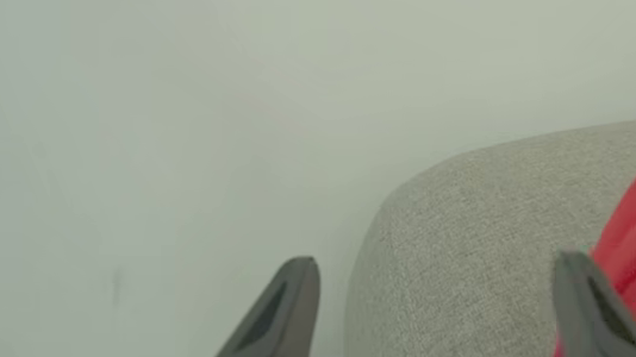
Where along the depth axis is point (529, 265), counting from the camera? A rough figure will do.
23 centimetres

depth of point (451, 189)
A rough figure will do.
30 centimetres

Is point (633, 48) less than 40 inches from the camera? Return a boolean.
true

